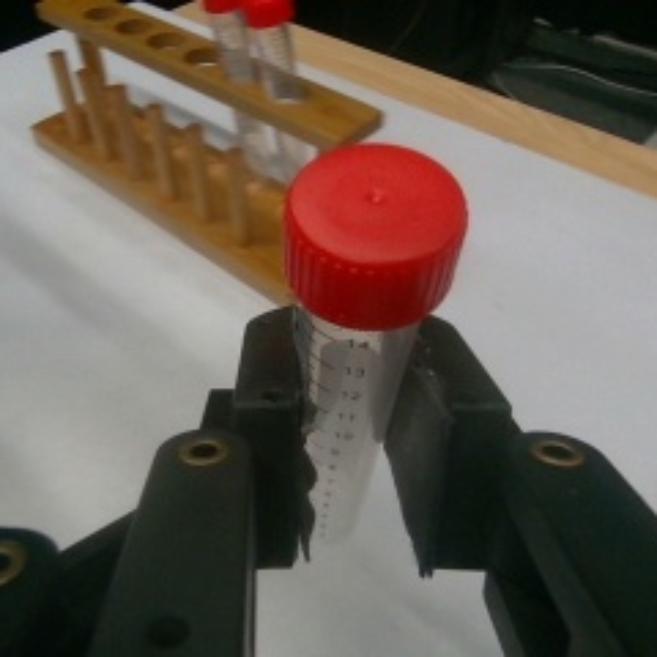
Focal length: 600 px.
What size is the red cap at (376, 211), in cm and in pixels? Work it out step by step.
Real size ≈ 2.1 cm
Endpoints: (376, 146), (376, 329)
Size in the image = 329 - 146 = 183 px
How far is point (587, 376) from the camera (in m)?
0.281
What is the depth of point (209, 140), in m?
0.419
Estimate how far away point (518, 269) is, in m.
0.330
